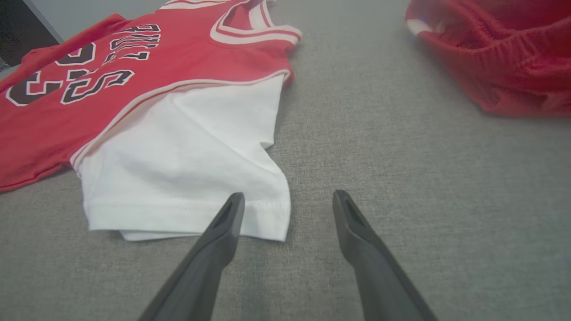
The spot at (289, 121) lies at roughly 144 mm from the camera.
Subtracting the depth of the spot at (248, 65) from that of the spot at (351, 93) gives -26 mm.
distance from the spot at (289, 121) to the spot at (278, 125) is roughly 8 mm
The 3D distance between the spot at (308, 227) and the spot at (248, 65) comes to 135 mm.
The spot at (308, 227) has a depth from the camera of 107 mm.
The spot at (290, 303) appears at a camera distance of 93 mm.
